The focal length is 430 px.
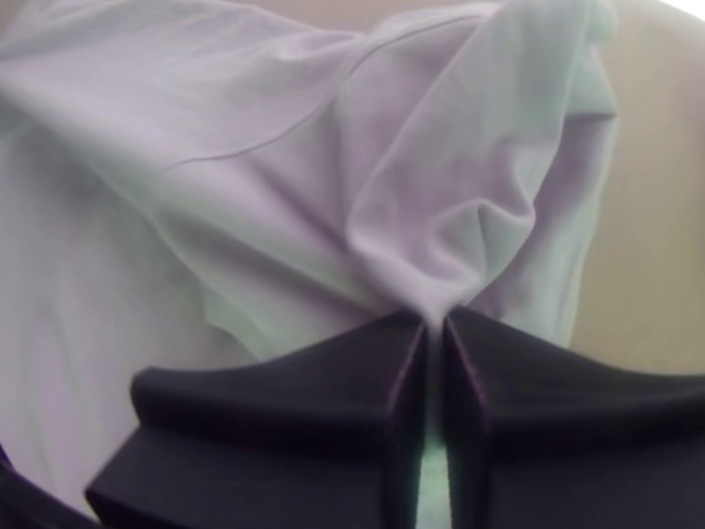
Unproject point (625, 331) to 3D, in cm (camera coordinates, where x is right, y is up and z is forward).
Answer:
(11.1, -3.2, 15.2)

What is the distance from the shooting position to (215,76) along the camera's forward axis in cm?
20.5

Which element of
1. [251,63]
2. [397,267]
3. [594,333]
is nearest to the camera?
[397,267]

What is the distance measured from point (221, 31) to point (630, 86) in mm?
241

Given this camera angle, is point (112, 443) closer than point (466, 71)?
No

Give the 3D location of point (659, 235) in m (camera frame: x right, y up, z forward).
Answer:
(0.139, 0.009, 0.160)

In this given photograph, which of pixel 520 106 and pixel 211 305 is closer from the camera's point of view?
pixel 520 106

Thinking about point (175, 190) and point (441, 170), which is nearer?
point (441, 170)

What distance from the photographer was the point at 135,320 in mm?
192

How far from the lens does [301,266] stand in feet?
0.447

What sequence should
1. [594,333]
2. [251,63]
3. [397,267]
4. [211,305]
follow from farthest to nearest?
1. [251,63]
2. [211,305]
3. [594,333]
4. [397,267]

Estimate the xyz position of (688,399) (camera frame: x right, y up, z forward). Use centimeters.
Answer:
(3.3, -1.6, 3.3)

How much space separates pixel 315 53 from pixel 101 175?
0.132m

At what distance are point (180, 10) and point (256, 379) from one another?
27.1 centimetres

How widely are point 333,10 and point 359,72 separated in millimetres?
130

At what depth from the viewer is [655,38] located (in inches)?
7.55

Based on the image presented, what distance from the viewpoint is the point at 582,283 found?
16.1cm

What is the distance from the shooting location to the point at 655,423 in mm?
34

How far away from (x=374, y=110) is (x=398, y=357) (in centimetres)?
9.6

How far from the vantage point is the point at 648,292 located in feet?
0.505

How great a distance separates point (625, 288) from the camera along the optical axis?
0.157 meters

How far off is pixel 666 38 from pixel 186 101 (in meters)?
0.293

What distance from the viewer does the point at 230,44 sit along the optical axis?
216 millimetres
